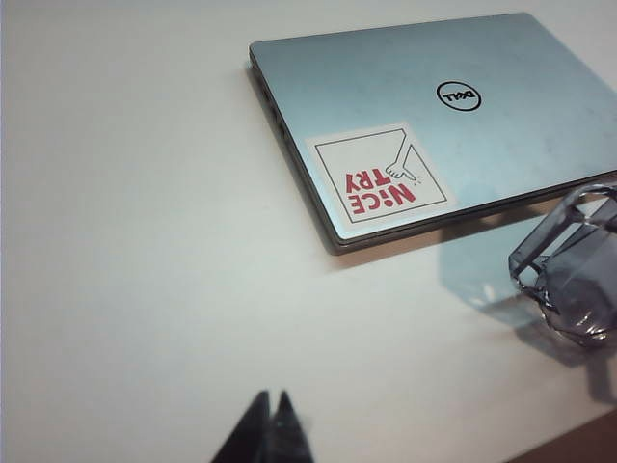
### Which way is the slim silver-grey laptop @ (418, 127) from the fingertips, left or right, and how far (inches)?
right 3.6

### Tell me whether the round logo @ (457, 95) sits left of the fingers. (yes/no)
no

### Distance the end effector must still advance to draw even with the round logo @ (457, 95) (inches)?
13.3

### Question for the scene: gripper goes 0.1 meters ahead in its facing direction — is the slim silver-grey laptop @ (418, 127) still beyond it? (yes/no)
yes

